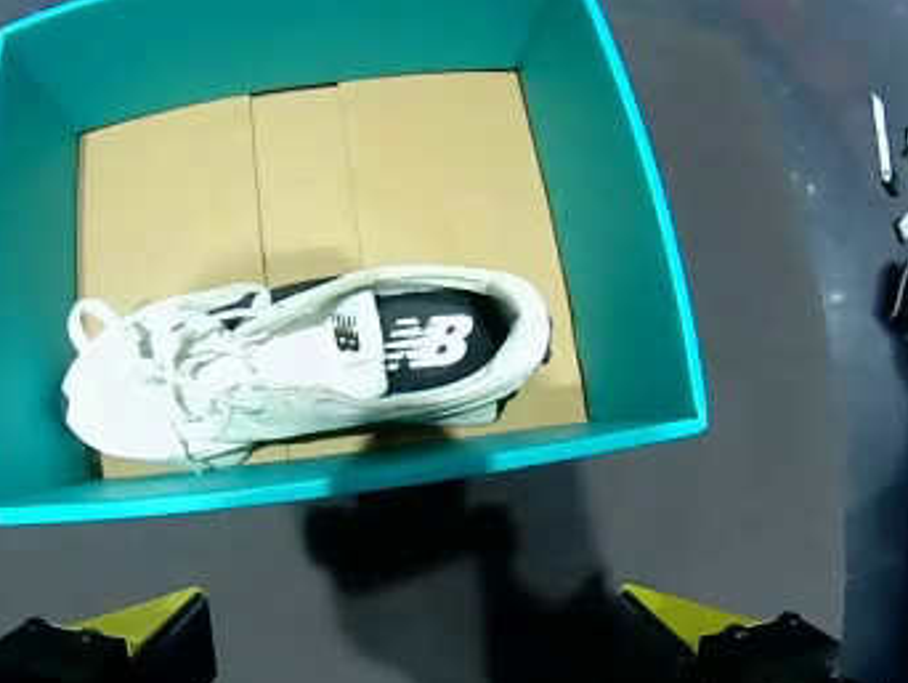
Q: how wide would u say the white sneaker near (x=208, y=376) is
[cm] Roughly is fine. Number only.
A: 7
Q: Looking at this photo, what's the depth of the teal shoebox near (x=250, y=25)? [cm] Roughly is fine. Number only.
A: 30
